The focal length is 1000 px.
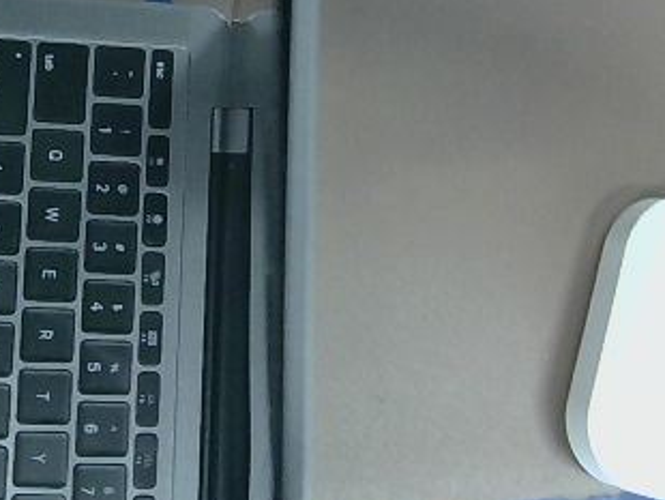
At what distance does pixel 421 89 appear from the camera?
0.396m

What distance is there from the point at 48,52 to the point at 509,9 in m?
0.188

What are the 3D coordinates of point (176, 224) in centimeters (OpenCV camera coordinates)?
(-5.5, -0.9, 35.2)

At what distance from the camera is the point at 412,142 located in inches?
15.51

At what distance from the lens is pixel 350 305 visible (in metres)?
0.384

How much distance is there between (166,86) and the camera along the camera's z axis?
0.351 meters

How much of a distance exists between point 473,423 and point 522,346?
0.037 meters

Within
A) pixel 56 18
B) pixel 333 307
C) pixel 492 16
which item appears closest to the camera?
pixel 56 18

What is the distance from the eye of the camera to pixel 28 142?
0.331 meters

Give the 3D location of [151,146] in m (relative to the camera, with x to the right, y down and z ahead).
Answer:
(-0.064, -0.036, 0.348)

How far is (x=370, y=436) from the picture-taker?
387 mm

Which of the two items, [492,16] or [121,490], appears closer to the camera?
[121,490]

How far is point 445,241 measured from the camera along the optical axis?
1.310 feet

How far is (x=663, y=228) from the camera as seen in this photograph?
0.422 m

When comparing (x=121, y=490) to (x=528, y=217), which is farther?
(x=528, y=217)

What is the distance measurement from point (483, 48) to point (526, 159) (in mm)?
48

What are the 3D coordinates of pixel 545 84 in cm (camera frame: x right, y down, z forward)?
(8.6, -6.8, 41.7)

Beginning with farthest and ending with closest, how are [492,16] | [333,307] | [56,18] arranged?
[492,16] → [333,307] → [56,18]

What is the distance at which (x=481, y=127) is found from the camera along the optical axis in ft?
1.332

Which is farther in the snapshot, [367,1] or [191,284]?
[367,1]

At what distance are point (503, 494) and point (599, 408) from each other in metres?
0.050

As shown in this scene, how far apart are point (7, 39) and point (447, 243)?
184mm

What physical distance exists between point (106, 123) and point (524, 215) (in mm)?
174
